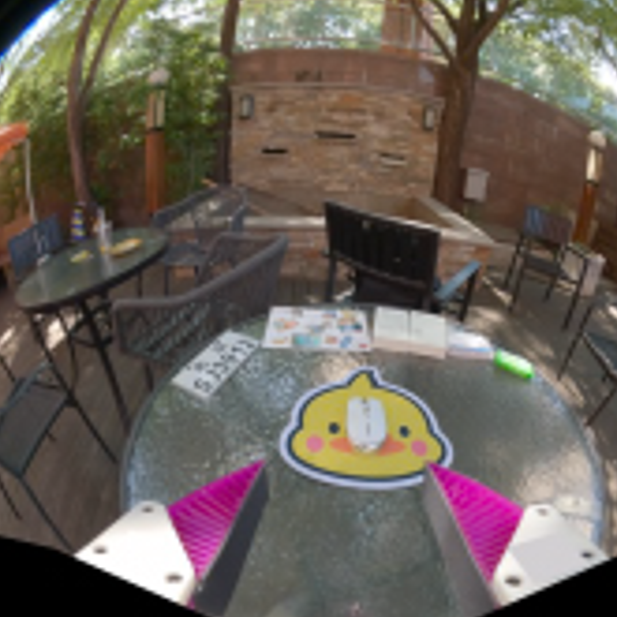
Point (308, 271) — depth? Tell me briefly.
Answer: The distance between the lens and point (308, 271) is 255 centimetres.
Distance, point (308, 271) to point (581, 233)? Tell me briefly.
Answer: Point (581, 233) lies at a distance from point (308, 271) of about 346 centimetres.
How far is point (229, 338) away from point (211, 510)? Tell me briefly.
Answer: Point (229, 338) and point (211, 510) are 55 centimetres apart.
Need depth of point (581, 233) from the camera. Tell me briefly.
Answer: The depth of point (581, 233) is 294 centimetres.
